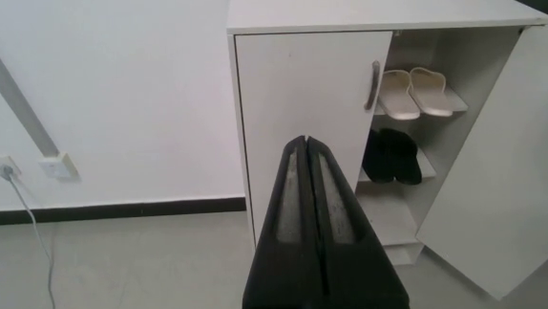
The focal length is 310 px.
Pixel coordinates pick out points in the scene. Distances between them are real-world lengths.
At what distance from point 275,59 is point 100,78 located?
1.675 ft

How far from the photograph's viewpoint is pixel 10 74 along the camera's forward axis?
733 millimetres

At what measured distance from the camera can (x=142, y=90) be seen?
2.570 feet

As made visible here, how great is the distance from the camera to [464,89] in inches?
25.81

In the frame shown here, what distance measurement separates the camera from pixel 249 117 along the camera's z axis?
529 millimetres

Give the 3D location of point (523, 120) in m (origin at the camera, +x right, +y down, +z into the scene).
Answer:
(0.441, -0.061, 0.537)

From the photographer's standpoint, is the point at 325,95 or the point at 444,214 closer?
the point at 325,95

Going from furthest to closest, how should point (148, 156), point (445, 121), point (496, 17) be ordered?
point (148, 156), point (445, 121), point (496, 17)

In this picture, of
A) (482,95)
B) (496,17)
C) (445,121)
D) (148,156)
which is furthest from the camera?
(148,156)

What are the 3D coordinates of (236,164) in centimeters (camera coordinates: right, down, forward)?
(-11.6, 2.9, 96.2)

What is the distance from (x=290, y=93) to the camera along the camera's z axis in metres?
0.508

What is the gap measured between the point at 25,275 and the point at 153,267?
15.33 inches

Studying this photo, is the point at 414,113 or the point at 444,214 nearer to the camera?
the point at 414,113

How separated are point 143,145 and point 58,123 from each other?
0.704 ft

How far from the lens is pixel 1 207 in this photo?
1026mm

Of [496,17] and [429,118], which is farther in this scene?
[429,118]

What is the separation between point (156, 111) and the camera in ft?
2.705

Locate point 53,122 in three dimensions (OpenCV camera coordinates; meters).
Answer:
(-0.579, -0.083, 0.827)

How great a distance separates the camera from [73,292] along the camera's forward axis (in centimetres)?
92.0

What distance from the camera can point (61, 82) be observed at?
2.478 ft

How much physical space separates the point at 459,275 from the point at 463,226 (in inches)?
13.09

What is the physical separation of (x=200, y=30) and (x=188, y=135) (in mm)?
299

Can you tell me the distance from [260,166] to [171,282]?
0.560m
